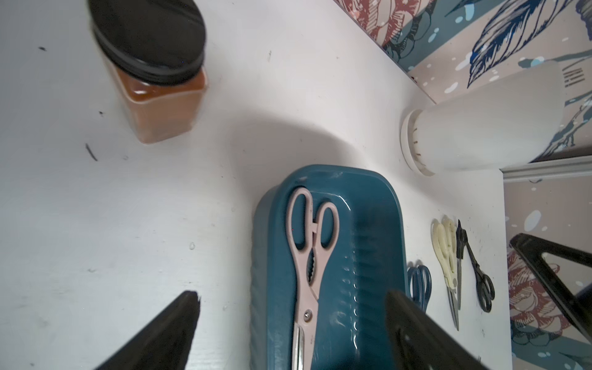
### How far do the arm's fingertips sit from the orange spice jar?
The orange spice jar is 12.3 centimetres away.

